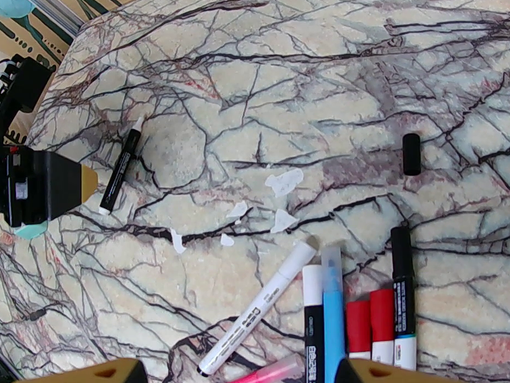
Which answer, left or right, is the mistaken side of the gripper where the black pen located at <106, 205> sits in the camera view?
Right
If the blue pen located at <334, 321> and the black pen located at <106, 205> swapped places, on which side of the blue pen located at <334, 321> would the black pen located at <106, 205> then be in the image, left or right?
Right
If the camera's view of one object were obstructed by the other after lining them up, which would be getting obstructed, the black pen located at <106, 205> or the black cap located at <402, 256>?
The black pen
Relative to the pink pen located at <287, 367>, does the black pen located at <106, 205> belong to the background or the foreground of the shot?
The background
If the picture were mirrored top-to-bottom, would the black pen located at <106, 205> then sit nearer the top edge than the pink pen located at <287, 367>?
No
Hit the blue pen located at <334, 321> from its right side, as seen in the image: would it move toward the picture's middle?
Yes
